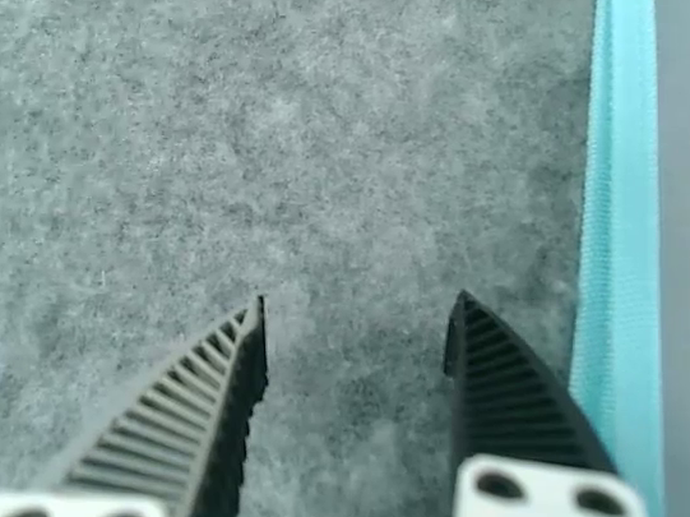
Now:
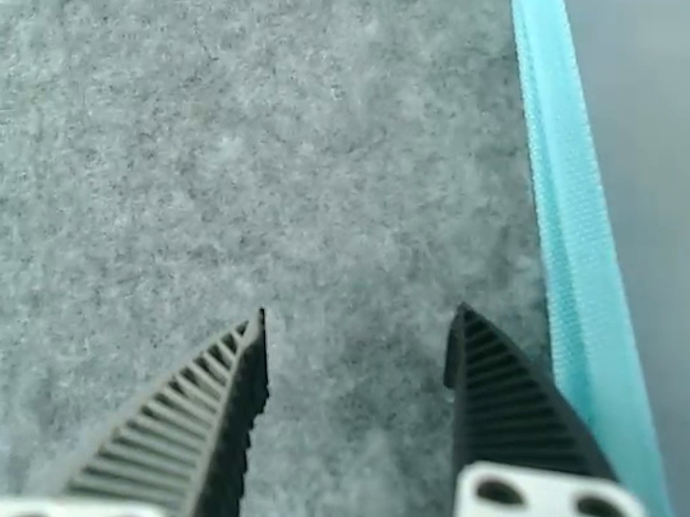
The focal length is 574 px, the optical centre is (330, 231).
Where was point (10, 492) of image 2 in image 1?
out of view
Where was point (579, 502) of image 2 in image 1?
on the gripper
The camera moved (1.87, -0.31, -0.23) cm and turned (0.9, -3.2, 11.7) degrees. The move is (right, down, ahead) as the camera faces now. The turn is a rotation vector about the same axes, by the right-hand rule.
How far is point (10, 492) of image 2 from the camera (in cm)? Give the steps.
Match in image 1: out of view, so can't triangulate
Estimated depth ≈ 16.3 cm
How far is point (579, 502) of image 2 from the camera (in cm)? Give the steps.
Match in image 1: it moves with the camera, so can't triangulate
Estimated depth ≈ 7.3 cm
